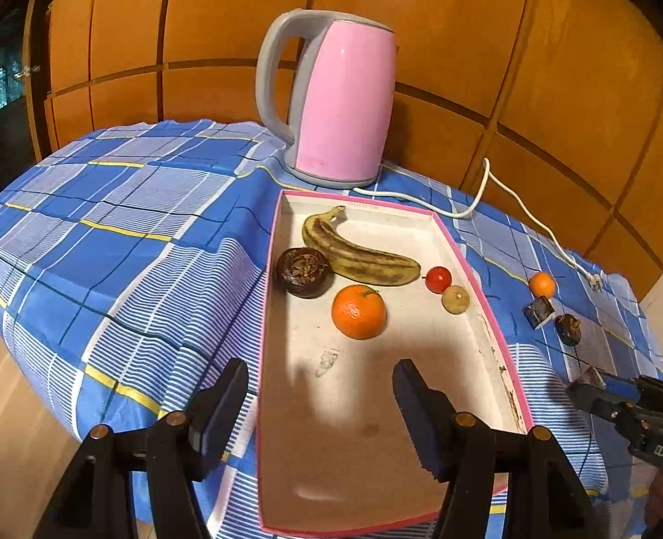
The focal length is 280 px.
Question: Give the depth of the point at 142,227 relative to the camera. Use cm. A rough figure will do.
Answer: Somewhere near 26 centimetres.

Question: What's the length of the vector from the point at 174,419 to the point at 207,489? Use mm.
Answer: roughly 81 millimetres

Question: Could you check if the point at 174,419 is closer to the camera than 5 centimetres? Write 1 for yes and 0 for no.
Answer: 0

